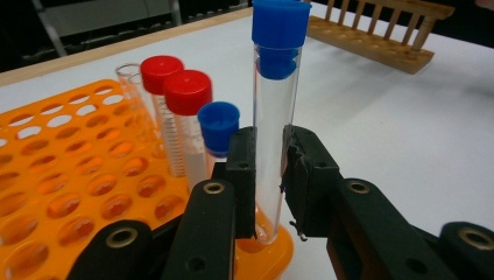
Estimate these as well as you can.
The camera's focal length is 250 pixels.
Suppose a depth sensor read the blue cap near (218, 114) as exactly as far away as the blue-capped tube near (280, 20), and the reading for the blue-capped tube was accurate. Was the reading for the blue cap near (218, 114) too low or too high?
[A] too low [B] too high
A
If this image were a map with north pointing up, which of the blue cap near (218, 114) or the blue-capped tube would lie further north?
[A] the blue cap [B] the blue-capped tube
B
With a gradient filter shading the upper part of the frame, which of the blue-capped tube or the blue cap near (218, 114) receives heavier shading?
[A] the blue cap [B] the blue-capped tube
B
